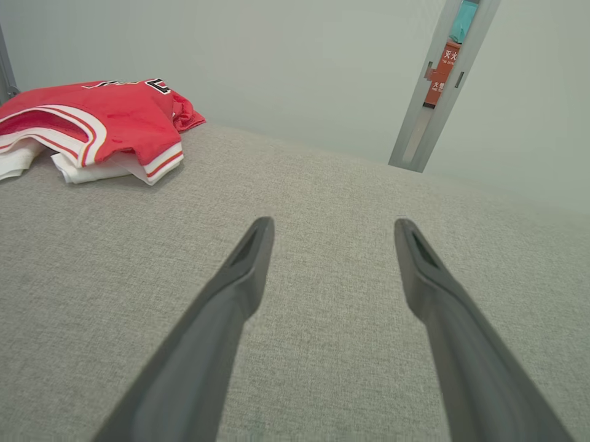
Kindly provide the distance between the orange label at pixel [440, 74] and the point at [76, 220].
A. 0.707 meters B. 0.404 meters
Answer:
A
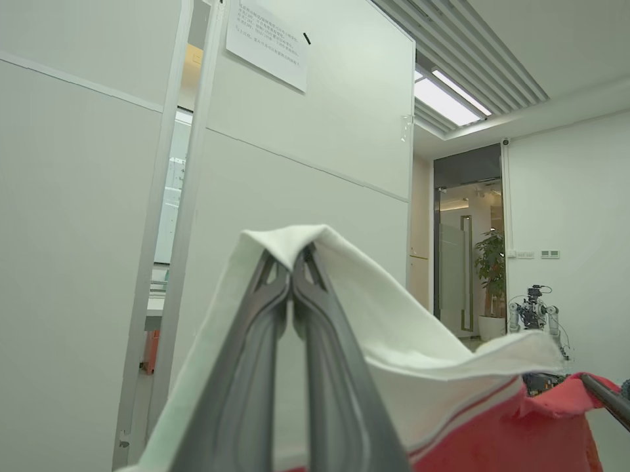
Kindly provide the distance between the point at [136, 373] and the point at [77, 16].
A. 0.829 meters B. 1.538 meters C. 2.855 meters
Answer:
A
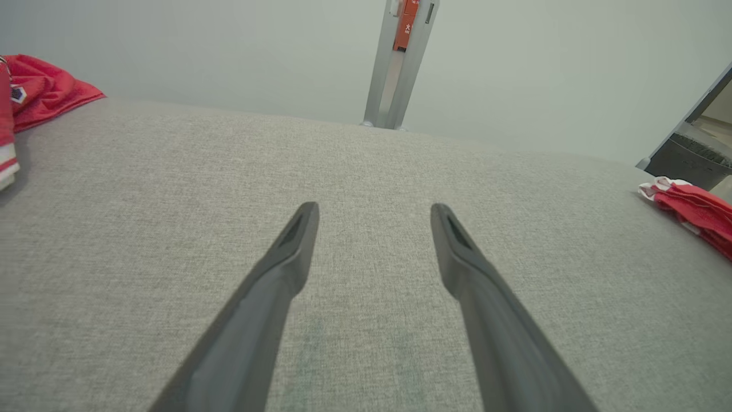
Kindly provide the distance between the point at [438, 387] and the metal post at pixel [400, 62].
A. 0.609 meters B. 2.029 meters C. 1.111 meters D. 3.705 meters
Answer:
A
